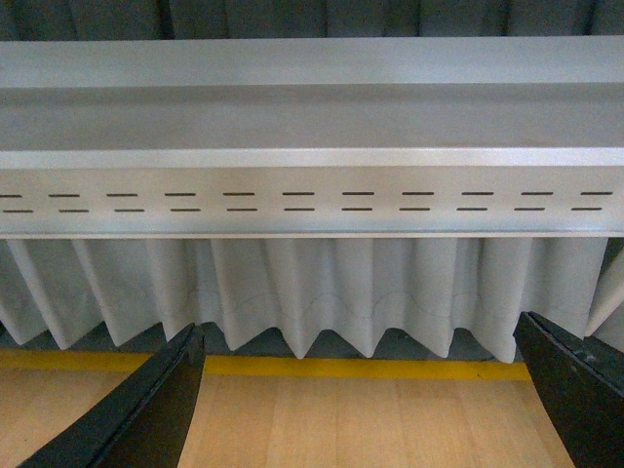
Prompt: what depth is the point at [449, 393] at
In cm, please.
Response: 73.2 cm

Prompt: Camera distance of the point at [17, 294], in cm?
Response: 79.0 cm

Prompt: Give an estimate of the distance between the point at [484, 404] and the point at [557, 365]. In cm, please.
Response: 74.2 cm

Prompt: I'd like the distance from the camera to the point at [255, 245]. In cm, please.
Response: 76.6 cm

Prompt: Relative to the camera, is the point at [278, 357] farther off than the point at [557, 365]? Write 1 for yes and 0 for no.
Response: 1

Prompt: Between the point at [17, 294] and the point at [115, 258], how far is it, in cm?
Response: 23.1 cm

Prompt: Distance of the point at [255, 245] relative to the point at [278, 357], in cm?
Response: 23.5 cm

